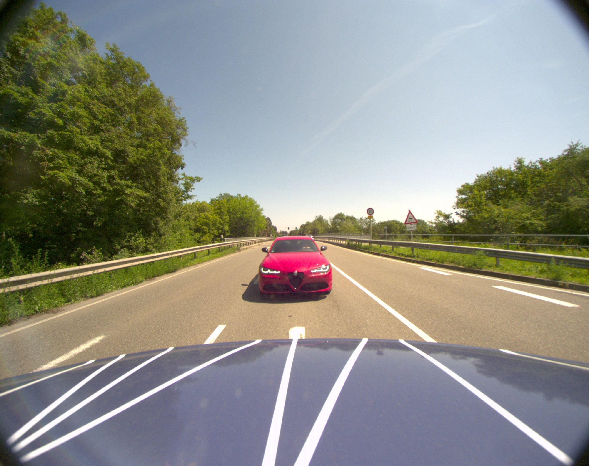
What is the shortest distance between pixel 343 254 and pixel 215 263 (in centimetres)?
917

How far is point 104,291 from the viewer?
5.69 m

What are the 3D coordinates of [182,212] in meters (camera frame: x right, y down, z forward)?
(-8.98, -1.79, 16.38)

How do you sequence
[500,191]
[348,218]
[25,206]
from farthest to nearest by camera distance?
[348,218], [500,191], [25,206]

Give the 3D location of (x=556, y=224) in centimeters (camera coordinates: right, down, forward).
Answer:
(2092, -83, 1662)

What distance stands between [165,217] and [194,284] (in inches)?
335

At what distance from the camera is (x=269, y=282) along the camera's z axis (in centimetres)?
459

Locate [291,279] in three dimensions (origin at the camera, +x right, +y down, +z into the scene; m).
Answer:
(-0.09, 1.02, 4.78)

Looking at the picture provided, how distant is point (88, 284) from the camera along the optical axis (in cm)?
557

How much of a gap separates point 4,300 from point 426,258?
12791mm

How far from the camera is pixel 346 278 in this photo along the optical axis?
7.41m

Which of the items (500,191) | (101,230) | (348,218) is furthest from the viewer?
(348,218)

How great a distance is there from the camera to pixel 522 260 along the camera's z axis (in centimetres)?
669

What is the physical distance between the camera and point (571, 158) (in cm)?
1887

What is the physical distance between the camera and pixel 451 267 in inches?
325

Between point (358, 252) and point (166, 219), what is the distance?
14094 mm

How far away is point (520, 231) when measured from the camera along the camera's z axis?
17.2 meters

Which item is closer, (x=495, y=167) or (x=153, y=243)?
(x=153, y=243)

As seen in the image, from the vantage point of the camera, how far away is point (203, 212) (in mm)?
55497

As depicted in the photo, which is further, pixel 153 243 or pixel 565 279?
pixel 153 243

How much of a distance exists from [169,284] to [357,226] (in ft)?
221

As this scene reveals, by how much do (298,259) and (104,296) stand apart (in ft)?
17.8

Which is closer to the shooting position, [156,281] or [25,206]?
[156,281]
